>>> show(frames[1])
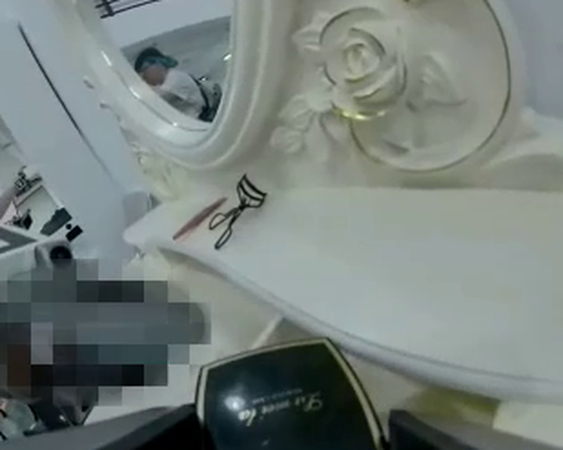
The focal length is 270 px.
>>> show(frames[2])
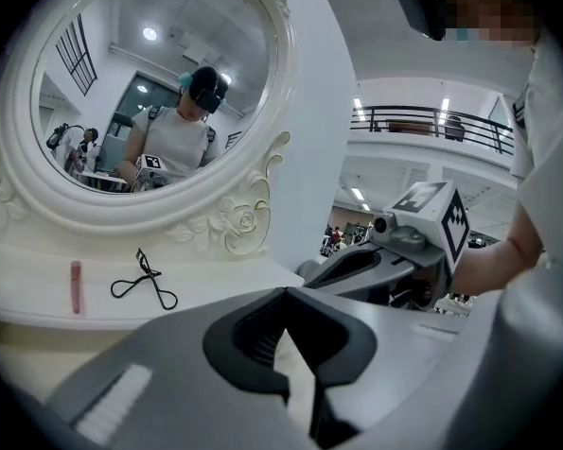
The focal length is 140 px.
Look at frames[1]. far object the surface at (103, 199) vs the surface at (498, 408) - The surface at (103, 199)
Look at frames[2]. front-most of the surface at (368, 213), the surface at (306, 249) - The surface at (306, 249)
